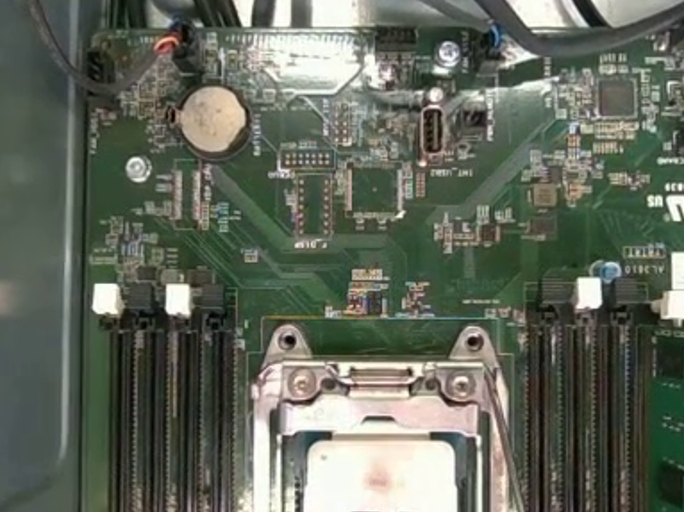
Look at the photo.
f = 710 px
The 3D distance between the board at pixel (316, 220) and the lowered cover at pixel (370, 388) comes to 2 in.
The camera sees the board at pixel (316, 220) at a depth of 8 in.
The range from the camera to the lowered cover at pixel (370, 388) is 8 in.
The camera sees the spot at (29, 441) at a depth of 7 in.
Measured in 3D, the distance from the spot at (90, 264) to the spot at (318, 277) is 3 in.
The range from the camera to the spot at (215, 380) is 8 in.
